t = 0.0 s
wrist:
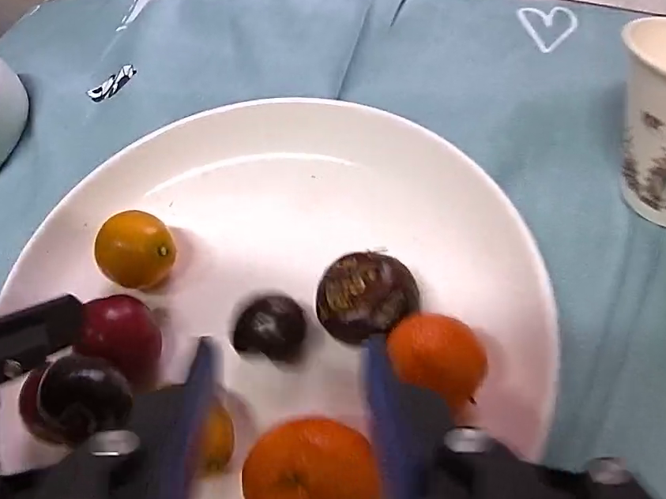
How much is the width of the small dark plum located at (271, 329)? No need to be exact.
~29 millimetres.
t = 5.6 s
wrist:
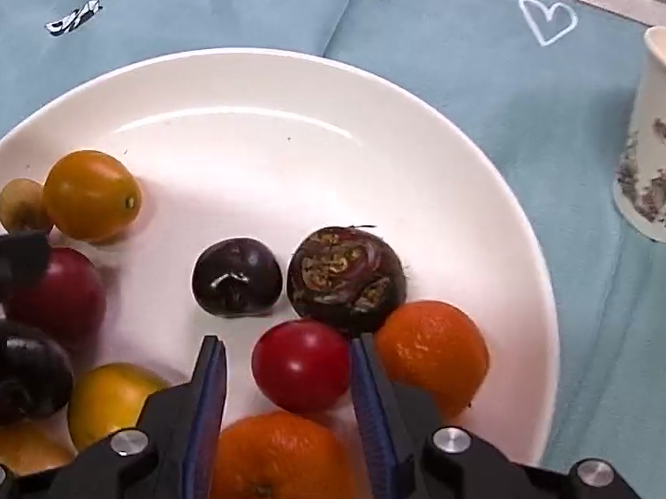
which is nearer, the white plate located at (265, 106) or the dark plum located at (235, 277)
The dark plum.
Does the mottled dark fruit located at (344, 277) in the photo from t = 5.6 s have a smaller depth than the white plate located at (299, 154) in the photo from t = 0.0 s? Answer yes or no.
Yes.
